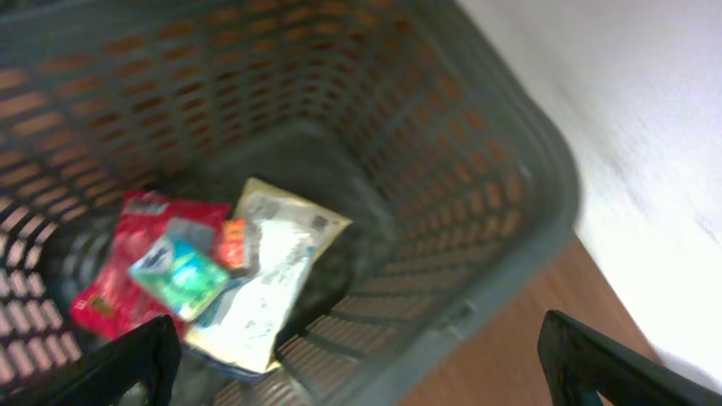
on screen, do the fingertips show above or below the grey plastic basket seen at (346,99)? below
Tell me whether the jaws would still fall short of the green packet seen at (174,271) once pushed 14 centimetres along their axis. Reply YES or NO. YES
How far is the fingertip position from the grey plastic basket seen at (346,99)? 37.7 centimetres
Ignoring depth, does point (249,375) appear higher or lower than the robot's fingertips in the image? lower
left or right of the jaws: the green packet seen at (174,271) left
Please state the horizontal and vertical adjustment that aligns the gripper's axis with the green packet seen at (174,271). left 17.2 centimetres; down 13.0 centimetres
